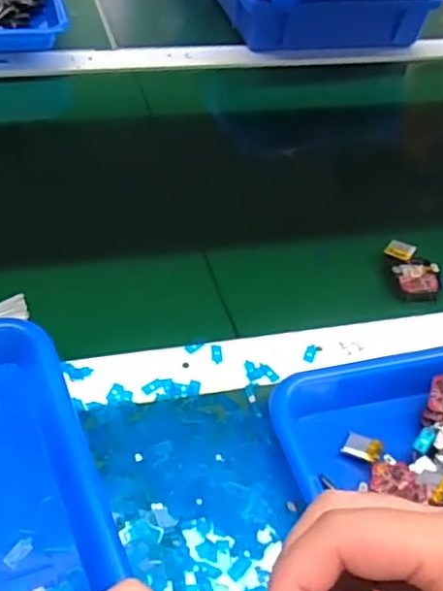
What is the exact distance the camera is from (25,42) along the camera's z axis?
0.666 meters

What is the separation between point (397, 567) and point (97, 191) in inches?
38.72

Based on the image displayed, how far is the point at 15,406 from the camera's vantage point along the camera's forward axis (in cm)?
38.0

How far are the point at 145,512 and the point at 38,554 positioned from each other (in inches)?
2.48

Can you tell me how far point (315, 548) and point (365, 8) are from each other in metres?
0.692

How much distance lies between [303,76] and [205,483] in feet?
2.047

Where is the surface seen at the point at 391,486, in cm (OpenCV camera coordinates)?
(9.7, 11.0, 36.6)

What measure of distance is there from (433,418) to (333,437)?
0.062m

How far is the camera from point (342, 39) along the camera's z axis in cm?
78.0

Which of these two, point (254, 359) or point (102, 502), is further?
point (254, 359)

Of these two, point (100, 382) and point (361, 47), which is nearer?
point (100, 382)

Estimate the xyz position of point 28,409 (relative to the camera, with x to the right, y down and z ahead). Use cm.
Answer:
(-12.0, 7.1, 37.9)

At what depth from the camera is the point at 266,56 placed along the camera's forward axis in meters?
0.754

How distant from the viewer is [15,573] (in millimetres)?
316

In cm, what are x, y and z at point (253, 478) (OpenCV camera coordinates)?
(1.9, 11.0, 37.5)

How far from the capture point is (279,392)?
39.0 cm

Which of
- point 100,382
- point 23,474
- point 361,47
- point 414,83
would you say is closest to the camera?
point 23,474

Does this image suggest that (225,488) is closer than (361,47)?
Yes

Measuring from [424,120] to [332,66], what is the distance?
59.3 centimetres

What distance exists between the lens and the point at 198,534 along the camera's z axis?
347 mm

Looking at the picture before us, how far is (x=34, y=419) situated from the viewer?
375mm

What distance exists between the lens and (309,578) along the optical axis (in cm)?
20.0

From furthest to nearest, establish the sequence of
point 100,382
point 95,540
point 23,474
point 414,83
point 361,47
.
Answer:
point 414,83 > point 361,47 > point 100,382 > point 23,474 > point 95,540
